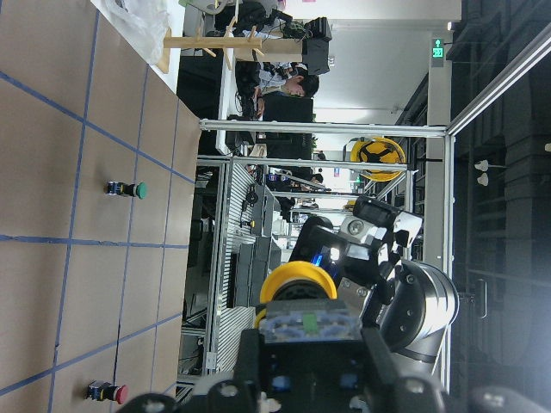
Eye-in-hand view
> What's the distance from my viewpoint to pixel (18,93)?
0.626 m
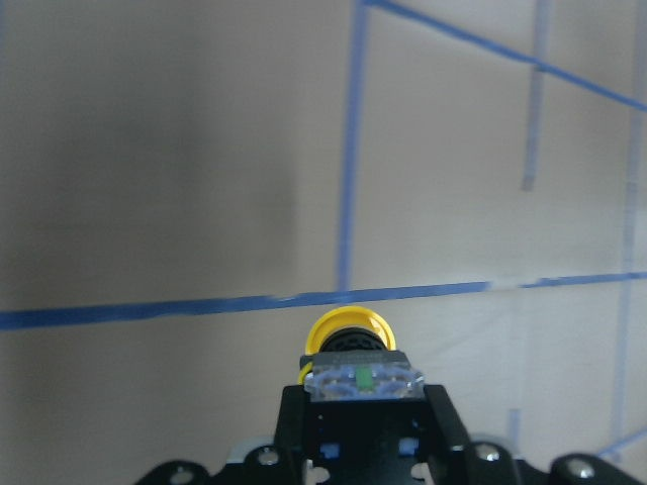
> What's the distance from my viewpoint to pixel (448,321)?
0.421 m
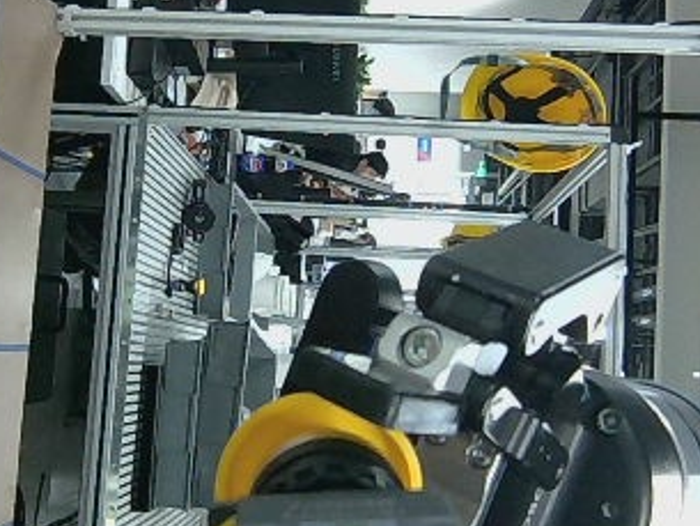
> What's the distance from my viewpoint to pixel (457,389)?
0.306 m
